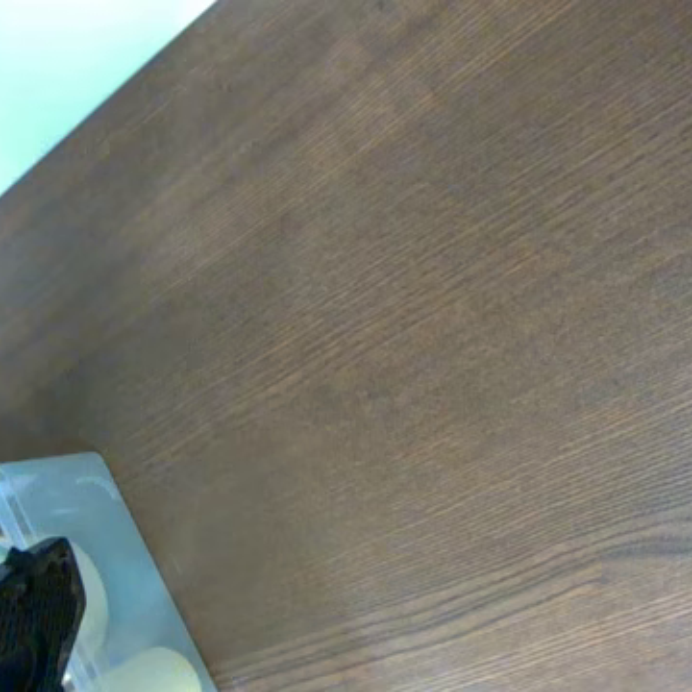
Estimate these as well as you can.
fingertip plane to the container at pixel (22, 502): 219 millimetres
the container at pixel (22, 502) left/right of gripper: Left
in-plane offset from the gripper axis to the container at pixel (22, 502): Left 212 millimetres; down 165 millimetres
